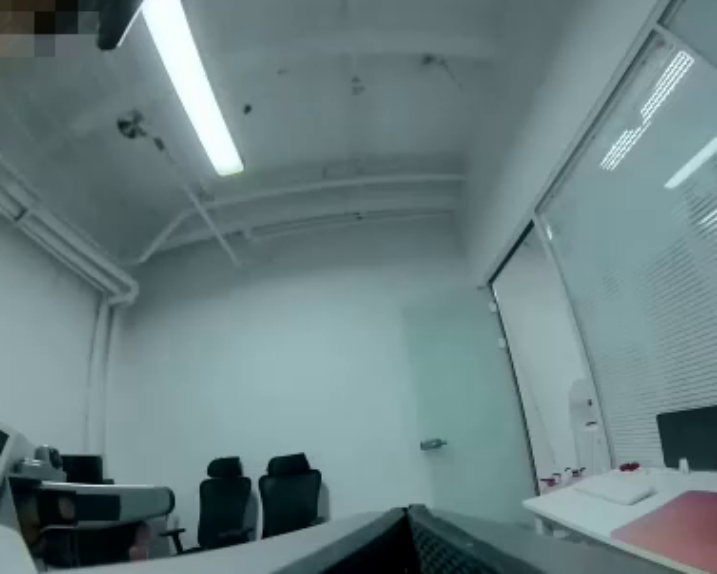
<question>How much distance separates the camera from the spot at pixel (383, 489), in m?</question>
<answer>~1.842 m</answer>
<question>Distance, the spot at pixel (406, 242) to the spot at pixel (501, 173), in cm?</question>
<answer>~112.8 cm</answer>
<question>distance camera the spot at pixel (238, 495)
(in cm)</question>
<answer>~177.4 cm</answer>
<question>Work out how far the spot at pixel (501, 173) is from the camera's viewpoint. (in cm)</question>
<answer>~204.7 cm</answer>
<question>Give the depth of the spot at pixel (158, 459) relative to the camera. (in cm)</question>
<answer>~211.2 cm</answer>
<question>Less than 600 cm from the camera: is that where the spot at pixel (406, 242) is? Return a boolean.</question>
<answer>true</answer>
